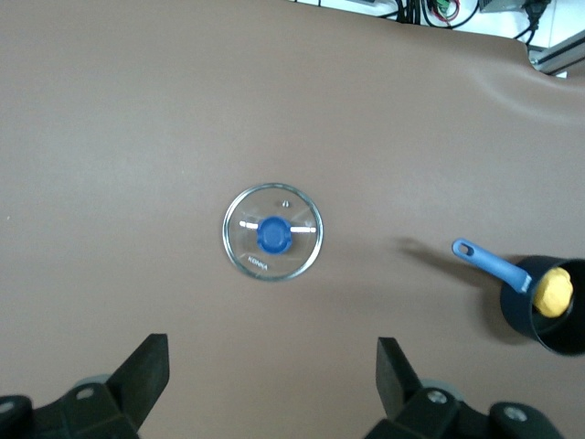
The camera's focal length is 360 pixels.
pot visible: yes
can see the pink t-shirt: no
